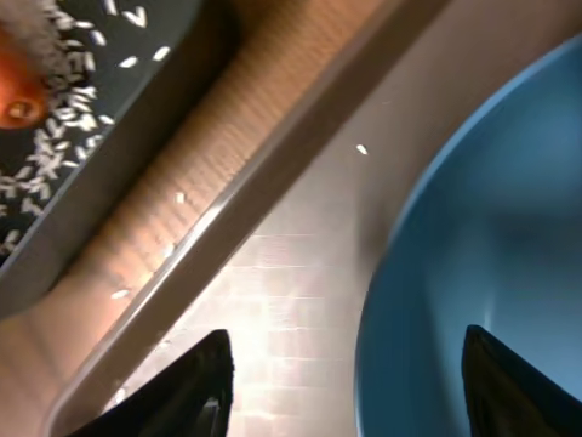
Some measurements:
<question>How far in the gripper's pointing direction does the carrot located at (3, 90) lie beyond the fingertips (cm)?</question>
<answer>Close to 7.1 cm.</answer>
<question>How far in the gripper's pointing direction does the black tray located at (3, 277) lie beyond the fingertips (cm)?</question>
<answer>Close to 4.0 cm.</answer>
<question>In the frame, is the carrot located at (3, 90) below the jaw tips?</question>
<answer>No.</answer>
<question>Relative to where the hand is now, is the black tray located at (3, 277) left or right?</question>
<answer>left</answer>
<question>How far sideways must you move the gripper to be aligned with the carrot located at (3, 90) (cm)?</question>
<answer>12.2 cm left, roughly.</answer>
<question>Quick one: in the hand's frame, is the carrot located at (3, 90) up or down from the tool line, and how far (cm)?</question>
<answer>It's 5.5 cm up.</answer>
